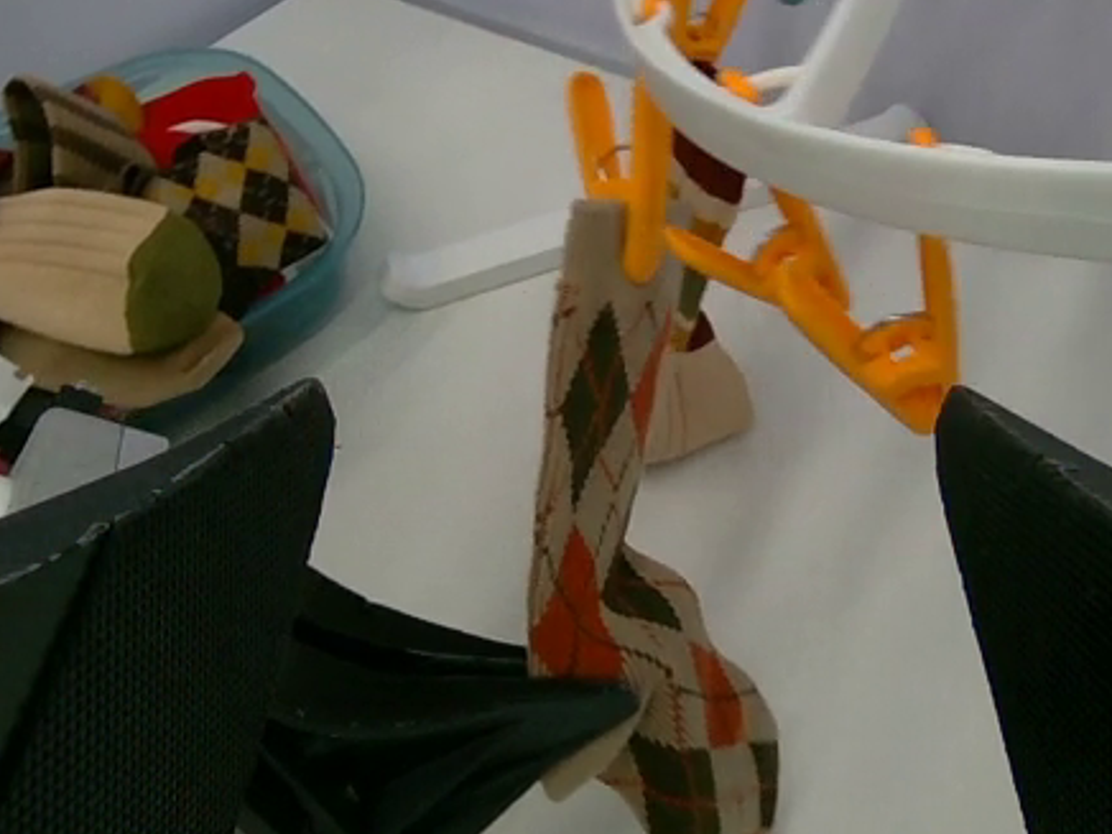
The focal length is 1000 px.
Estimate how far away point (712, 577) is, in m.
0.48
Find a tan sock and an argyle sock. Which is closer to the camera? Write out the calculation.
Tan sock: at (98, 271), depth ≈ 46.2 cm
Argyle sock: at (608, 610), depth ≈ 28.7 cm
Depths: 28.7 < 46.2
Answer: argyle sock
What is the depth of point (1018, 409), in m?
0.54
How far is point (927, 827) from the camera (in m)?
0.40
